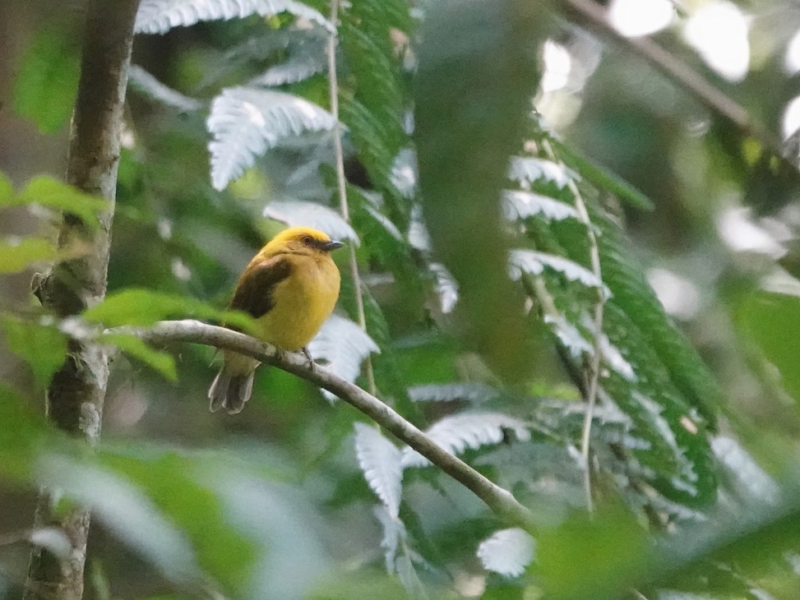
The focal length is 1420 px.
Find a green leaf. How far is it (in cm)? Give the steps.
Pixel: (155, 310)
Edges: (86, 310), (252, 322)
Apparent size = sqrt((252 - 86)**2 + (322 - 310)**2) = 166 px
True size ~ 8.0 cm
Distance from the camera = focal length * true size / apparent size = 1420 * 8.0 / 166 = 68.4 cm
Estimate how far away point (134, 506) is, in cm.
57.5
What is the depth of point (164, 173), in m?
1.495
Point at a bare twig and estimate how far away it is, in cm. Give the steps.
Pixel: (356, 401)
Edges: (164, 320), (534, 522)
Apparent size = sqrt((534 - 164)**2 + (522 - 320)**2) = 422 px
True size ~ 31.6 cm
Distance from the camera = focal length * true size / apparent size = 1420 * 31.6 / 422 = 106.3 cm
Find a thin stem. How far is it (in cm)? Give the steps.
Pixel: (598, 325)
Edges: (545, 139), (593, 510)
Apparent size = sqrt((593 - 545)**2 + (510 - 139)**2) = 374 px
True size ~ 28.2 cm
Distance from the camera = focal length * true size / apparent size = 1420 * 28.2 / 374 = 107.1 cm
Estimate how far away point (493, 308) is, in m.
0.537
